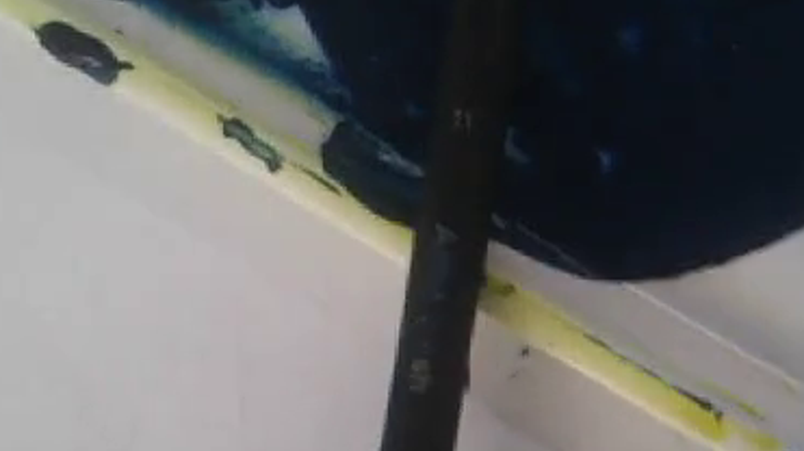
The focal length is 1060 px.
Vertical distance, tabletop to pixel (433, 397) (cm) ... 2.1
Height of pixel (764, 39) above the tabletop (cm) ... 0.0
